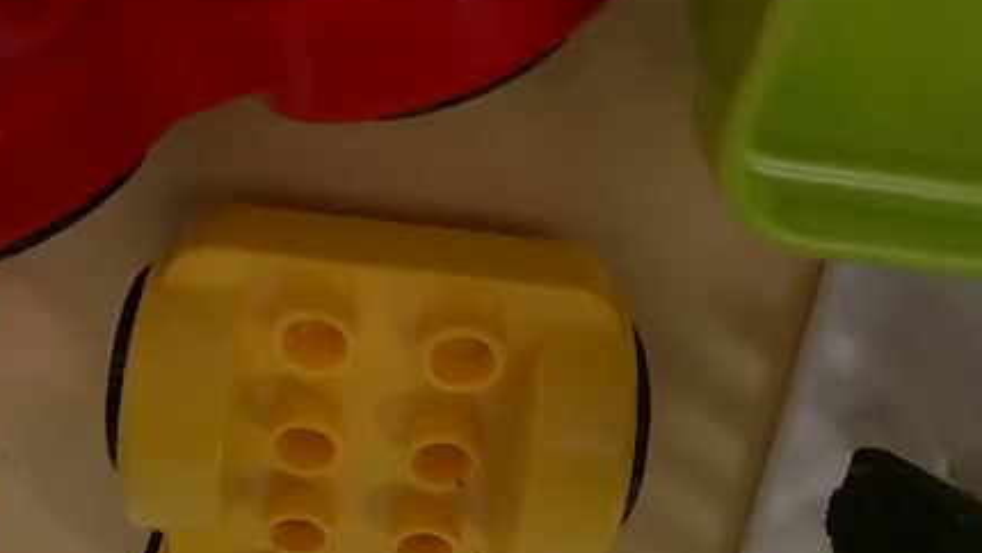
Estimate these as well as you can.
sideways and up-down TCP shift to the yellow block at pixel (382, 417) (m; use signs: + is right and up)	[-0.002, 0.004]
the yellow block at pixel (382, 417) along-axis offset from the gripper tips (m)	0.009
